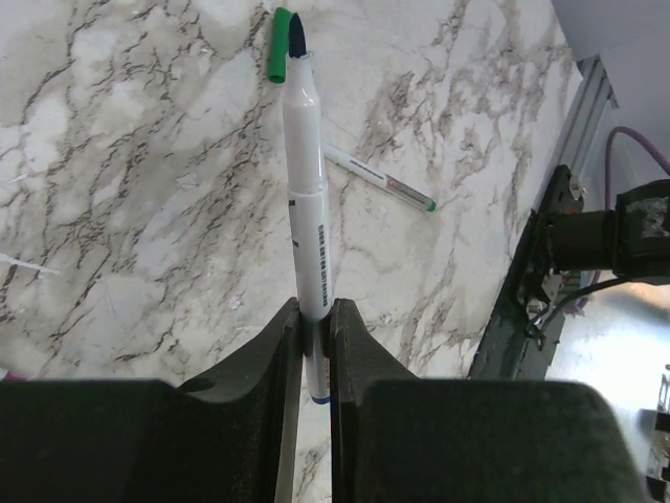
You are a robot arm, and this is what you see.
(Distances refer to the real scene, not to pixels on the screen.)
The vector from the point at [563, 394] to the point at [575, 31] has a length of 26.2 inches.
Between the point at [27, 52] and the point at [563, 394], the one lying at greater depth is the point at [27, 52].
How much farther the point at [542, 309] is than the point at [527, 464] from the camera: 14.9 inches.
